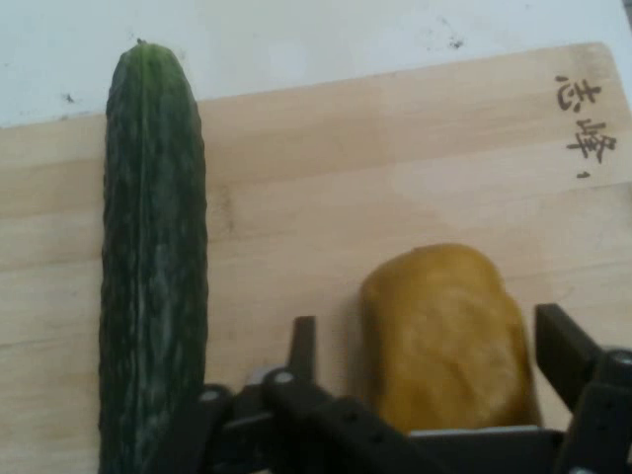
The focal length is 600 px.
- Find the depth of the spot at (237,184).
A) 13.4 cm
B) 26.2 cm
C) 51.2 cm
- B) 26.2 cm
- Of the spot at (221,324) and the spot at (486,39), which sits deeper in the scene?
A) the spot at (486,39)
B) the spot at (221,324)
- A) the spot at (486,39)
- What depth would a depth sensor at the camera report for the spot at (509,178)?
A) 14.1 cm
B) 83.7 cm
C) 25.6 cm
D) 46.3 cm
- C) 25.6 cm
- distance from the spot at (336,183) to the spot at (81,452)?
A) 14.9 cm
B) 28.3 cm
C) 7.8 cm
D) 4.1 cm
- A) 14.9 cm
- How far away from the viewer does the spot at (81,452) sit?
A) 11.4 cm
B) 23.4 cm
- B) 23.4 cm
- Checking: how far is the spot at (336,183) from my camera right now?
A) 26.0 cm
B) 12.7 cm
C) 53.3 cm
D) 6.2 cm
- A) 26.0 cm
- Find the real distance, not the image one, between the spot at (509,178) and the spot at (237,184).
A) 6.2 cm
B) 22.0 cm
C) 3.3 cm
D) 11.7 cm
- D) 11.7 cm
